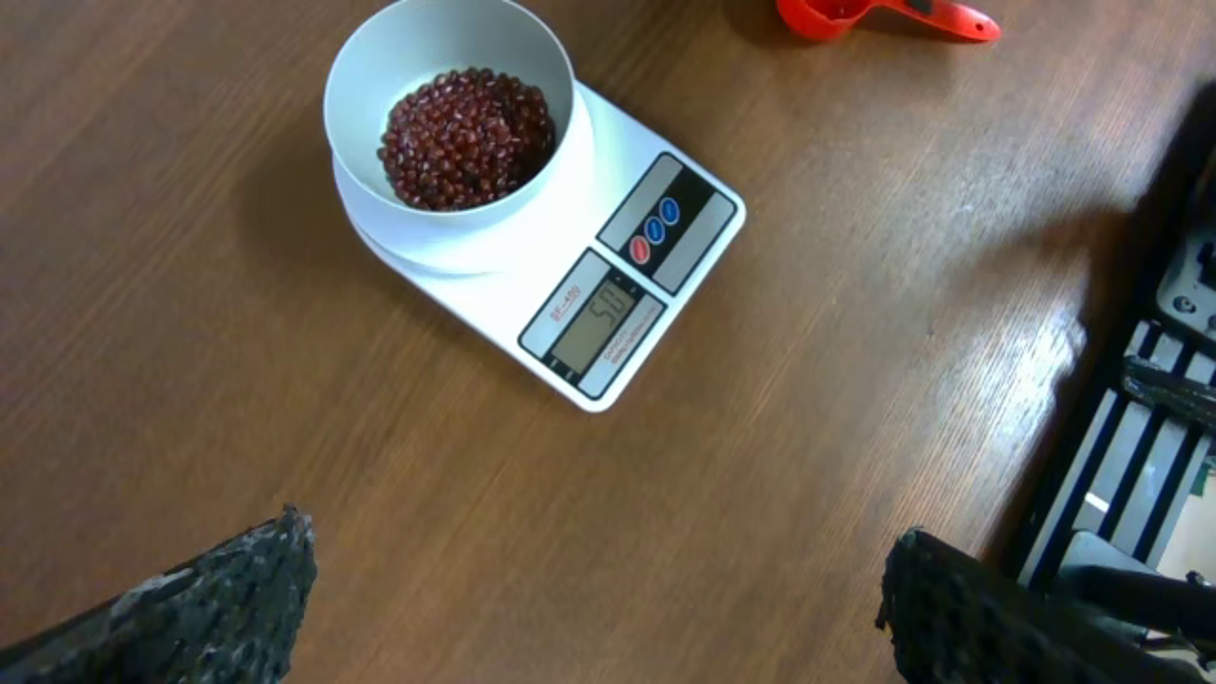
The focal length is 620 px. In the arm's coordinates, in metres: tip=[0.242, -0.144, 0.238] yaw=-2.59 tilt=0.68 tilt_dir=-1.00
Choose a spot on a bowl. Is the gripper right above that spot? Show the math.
Bowl: pixel (424, 38)
Where the gripper would land: (612, 505)
Offset right in the image ≈ -0.101 m
Offset up in the image ≈ 0.238 m
Image right, in the arm's axes = (cos(yaw), sin(yaw)) = (cos(-2.59), sin(-2.59)) = (-0.852, -0.524)
Image up, in the arm's axes = (-sin(yaw), cos(yaw)) = (0.524, -0.852)
Move = offset right × image right + offset up × image up = -0.101 × (-0.852, -0.524) + 0.238 × (0.524, -0.852) = (0.211, -0.150) m
New position = tip + move = (0.242, -0.144) + (0.211, -0.150) = (0.453, -0.294) m
Length of the move = √(0.211² + (-0.150)²) = 0.259 m
Lined up (within 0.02 m)? 0.259 ≥ 0.02, so no
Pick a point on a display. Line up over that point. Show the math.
Display: pixel (605, 312)
Where the gripper would land: (612, 505)
Offset right in the image ≈ -0.005 m
Offset up in the image ≈ 0.104 m
Image right, in the arm's axes = (cos(yaw), sin(yaw)) = (cos(-2.59), sin(-2.59)) = (-0.852, -0.524)
Image up, in the arm's axes = (-sin(yaw), cos(yaw)) = (0.524, -0.852)
Move = offset right × image right + offset up × image up = -0.005 × (-0.852, -0.524) + 0.104 × (0.524, -0.852) = (0.059, -0.086) m
New position = tip + move = (0.242, -0.144) + (0.059, -0.086) = (0.301, -0.230) m
Length of the move = √(0.059² + (-0.086)²) = 0.104 m
Already lined up (within 0.02 m)? 0.104 ≥ 0.02, so no
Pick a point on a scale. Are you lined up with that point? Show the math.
Scale: pixel (567, 282)
Where the gripper would land: (612, 505)
Offset right in the image ≈ -0.026 m
Offset up in the image ≈ 0.119 m
Image right, in the arm's axes = (cos(yaw), sin(yaw)) = (cos(-2.59), sin(-2.59)) = (-0.852, -0.524)
Image up, in the arm's axes = (-sin(yaw), cos(yaw)) = (0.524, -0.852)
Move = offset right × image right + offset up × image up = -0.026 × (-0.852, -0.524) + 0.119 × (0.524, -0.852) = (0.085, -0.088) m
New position = tip + move = (0.242, -0.144) + (0.085, -0.088) = (0.327, -0.232) m
Length of the move = √(0.085² + (-0.088)²) = 0.122 m
Lined up (within 0.02 m)? 0.122 ≥ 0.02, so no
